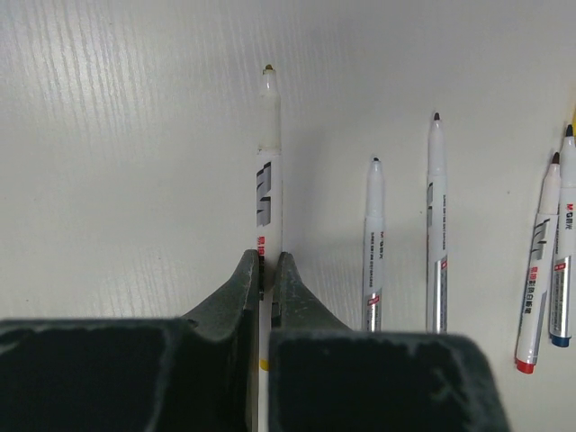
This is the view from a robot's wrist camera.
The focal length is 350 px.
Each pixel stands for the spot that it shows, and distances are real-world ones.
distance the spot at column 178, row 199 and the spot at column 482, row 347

Estimated: 20.2 cm.

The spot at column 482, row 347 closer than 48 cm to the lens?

Yes

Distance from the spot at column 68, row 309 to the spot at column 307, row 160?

Estimated: 14.5 cm.

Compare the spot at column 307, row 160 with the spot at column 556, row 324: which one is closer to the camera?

The spot at column 307, row 160, it seems.

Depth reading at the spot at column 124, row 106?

Around 16.8 cm.

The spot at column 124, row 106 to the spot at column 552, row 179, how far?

The distance is about 23.7 cm.

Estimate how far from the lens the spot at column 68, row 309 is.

17.9 cm from the camera.

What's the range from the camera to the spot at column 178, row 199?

17.8 cm from the camera.

